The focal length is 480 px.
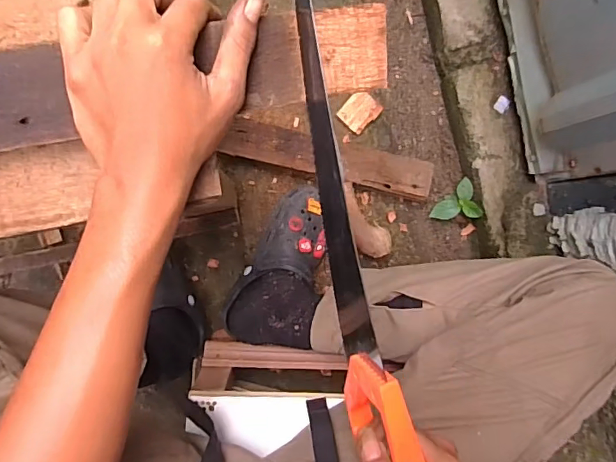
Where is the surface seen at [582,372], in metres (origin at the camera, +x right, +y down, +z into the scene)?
(0.284, 0.147, 0.488)

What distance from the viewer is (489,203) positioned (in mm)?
766

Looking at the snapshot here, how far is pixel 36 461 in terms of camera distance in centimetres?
27.9

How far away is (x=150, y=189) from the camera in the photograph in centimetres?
29.2

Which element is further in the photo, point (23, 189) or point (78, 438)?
point (23, 189)

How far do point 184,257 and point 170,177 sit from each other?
19.51 inches

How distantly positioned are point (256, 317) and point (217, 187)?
0.361 metres

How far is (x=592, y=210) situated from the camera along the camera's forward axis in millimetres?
644

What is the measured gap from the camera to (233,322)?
2.280ft

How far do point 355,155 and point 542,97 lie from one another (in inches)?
11.14

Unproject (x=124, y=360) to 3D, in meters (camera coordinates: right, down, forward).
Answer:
(-0.113, 0.079, 0.300)

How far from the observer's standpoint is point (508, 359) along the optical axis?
50.8cm

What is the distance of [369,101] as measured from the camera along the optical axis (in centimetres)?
78.7

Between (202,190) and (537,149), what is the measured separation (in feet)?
1.859

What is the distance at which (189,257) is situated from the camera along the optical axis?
2.523ft

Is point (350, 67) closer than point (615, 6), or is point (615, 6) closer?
point (350, 67)

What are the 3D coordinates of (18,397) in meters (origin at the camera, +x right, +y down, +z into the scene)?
(-0.174, 0.100, 0.298)

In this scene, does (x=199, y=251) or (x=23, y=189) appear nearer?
(x=23, y=189)

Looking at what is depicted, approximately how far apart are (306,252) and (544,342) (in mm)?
346

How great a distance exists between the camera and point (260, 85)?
32.2 cm

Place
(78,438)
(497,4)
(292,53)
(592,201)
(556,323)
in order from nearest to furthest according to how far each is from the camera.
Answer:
(78,438) → (292,53) → (556,323) → (592,201) → (497,4)

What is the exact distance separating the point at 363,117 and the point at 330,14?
467mm

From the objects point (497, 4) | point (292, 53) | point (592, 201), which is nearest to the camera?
point (292, 53)
